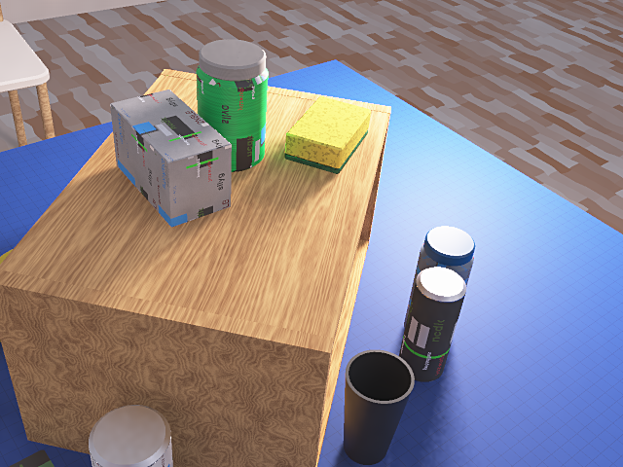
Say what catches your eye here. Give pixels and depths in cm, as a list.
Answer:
- cup (371, 415): 67.1 cm
- jar (235, 97): 68.5 cm
- sponge (327, 134): 75.5 cm

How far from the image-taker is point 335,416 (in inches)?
30.54

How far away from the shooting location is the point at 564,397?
2.695 ft

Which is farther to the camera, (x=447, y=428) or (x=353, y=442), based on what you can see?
(x=447, y=428)

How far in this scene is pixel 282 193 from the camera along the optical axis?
72.2 cm

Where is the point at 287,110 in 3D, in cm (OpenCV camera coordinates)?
(-2.8, -14.5, 85.4)

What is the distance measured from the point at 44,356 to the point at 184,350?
138 mm

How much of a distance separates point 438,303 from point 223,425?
0.820ft

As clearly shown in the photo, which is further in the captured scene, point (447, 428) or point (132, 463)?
point (447, 428)

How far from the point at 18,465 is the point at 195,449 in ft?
0.582

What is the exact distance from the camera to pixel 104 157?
0.747m

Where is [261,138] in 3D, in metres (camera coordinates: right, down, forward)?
(-0.051, -0.096, 0.735)

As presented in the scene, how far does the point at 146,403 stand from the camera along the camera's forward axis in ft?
2.123

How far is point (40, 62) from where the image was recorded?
1995mm

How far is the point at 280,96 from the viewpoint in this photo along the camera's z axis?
878mm

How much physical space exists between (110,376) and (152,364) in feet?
0.159

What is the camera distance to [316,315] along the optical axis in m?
0.591

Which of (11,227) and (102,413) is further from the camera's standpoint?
(11,227)
